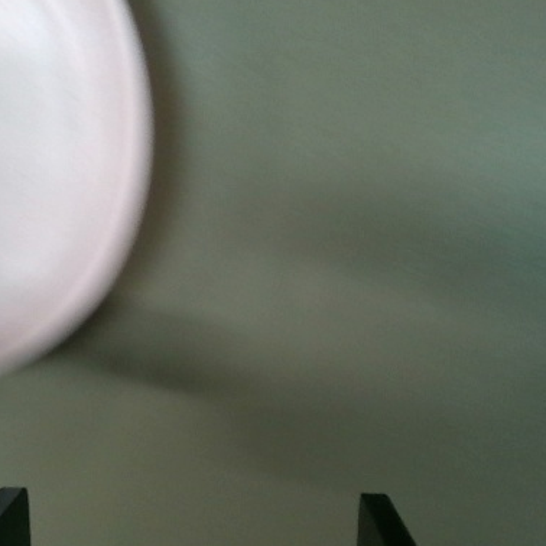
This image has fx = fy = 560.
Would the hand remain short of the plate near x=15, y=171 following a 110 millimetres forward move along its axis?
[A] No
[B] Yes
A
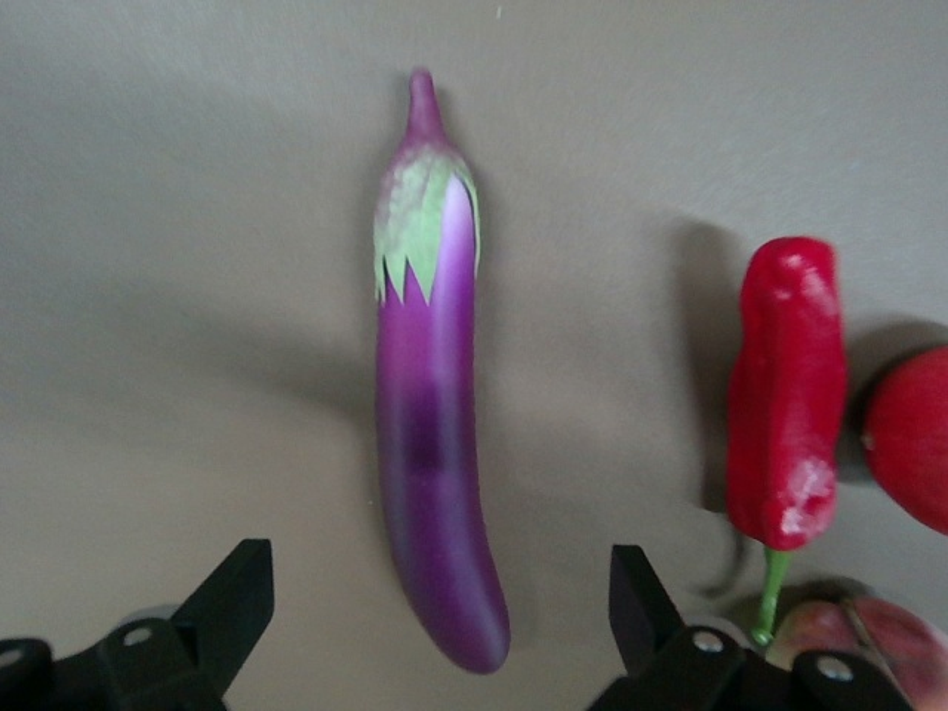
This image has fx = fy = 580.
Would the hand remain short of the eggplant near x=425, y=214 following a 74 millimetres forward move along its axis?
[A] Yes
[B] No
B
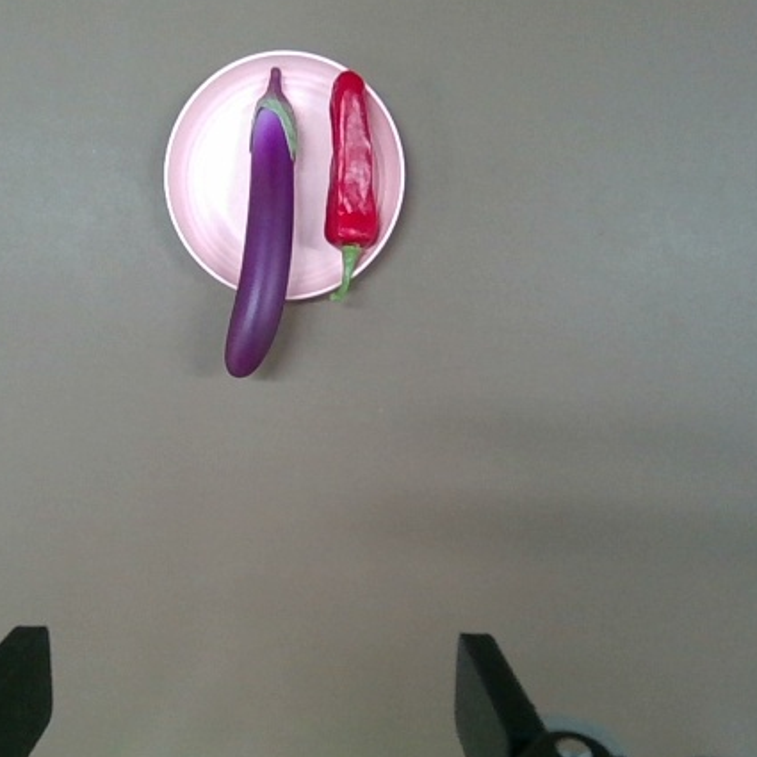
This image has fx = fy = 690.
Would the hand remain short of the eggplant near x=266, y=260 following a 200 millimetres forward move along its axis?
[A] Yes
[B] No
A
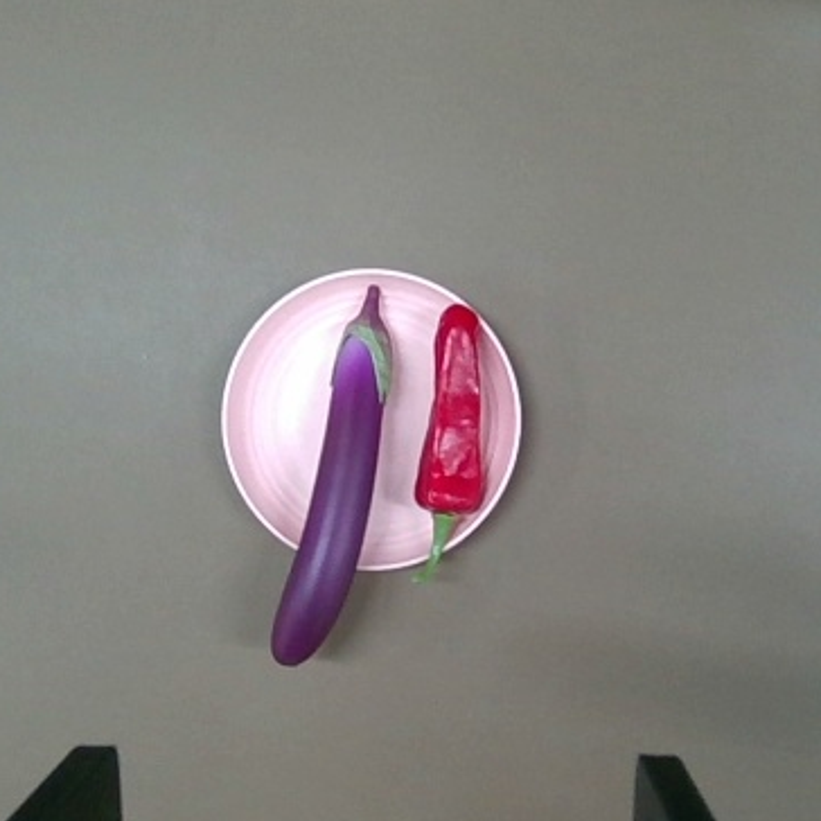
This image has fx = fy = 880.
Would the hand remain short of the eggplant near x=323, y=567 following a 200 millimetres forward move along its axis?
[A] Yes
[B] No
A
